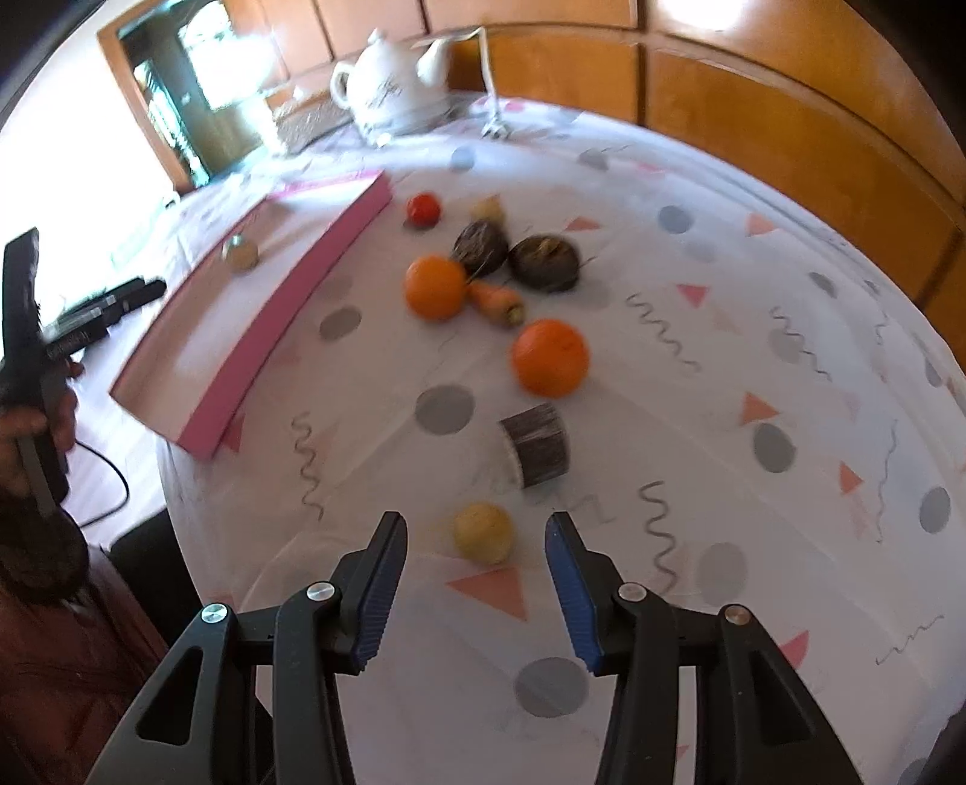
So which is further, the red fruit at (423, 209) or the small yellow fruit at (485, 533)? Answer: The red fruit lies farther out.
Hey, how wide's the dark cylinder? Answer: I'd say 2.4 centimeters.
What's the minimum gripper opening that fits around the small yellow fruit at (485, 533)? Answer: That'd be about 2.6 centimeters.
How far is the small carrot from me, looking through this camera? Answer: Depth: 20.0 centimeters.
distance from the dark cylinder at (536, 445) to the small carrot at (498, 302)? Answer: Around 9.2 centimeters, point to point.
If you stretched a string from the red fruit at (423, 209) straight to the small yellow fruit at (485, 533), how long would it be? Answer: I'd say 24.8 centimeters.
